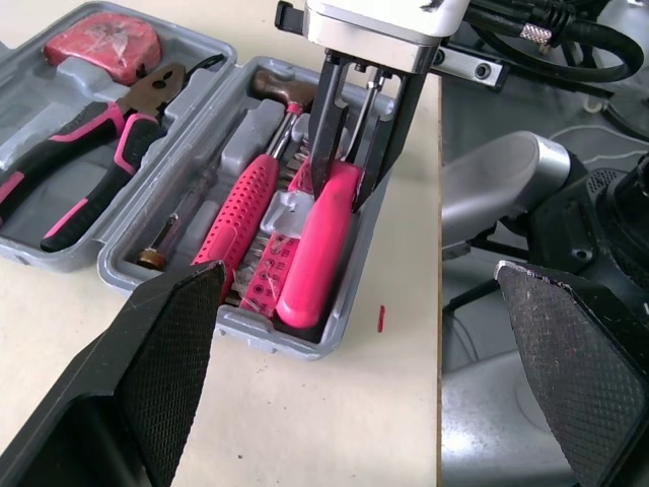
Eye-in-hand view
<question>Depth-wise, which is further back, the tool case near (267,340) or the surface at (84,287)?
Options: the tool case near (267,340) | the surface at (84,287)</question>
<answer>the surface at (84,287)</answer>
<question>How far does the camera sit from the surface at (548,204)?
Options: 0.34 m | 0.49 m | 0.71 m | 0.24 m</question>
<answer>0.34 m</answer>
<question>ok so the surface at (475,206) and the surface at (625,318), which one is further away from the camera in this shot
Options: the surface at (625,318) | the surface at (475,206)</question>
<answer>the surface at (475,206)</answer>
